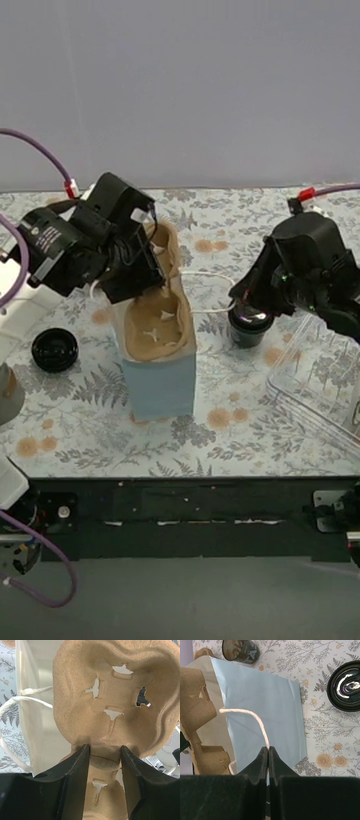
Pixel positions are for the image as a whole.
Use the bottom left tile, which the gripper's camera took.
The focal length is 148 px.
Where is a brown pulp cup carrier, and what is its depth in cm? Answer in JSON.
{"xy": [120, 696], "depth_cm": 15.3}
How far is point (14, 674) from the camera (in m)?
0.338
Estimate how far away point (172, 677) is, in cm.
11.0
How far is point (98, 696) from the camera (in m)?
0.154
